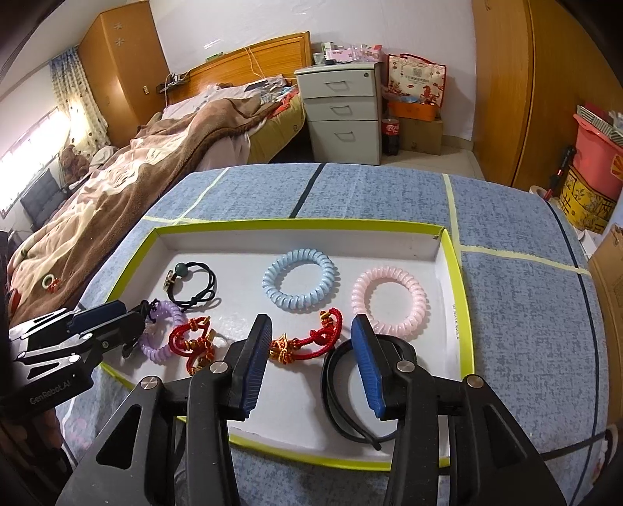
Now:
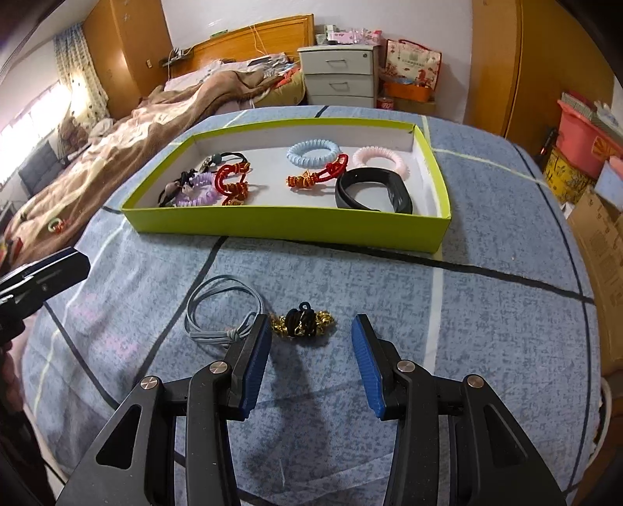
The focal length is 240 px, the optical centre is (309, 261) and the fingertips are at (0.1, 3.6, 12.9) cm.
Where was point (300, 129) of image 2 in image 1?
[282, 233]
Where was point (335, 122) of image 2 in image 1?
[328, 225]
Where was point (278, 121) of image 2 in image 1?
[253, 221]
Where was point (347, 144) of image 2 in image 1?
[347, 253]
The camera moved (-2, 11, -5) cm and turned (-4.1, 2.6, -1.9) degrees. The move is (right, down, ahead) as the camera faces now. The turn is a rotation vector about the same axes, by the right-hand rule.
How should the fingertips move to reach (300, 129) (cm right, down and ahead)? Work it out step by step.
In image 1: (282, 233)
Lens distortion: too large to triangulate
Depth ~ 23.7 cm
Right of the camera ~ -1.0 cm
Down from the camera ~ -14.6 cm
Offset = (right, down, depth) - fingertips = (-1.0, -14.6, 23.7) - (0.1, 3.6, 12.9) = (-1.1, -18.2, 10.8) cm
Between the fingers? no
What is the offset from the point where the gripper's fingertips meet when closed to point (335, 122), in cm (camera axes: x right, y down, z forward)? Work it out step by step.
In image 1: (328, 225)
Lens distortion: too large to triangulate
Depth ~ 22.5 cm
Right of the camera ~ 2.7 cm
Down from the camera ~ -14.9 cm
Offset = (right, down, depth) - fingertips = (2.7, -14.9, 22.5) - (0.1, 3.6, 12.9) = (2.6, -18.5, 9.6) cm
Between the fingers? no
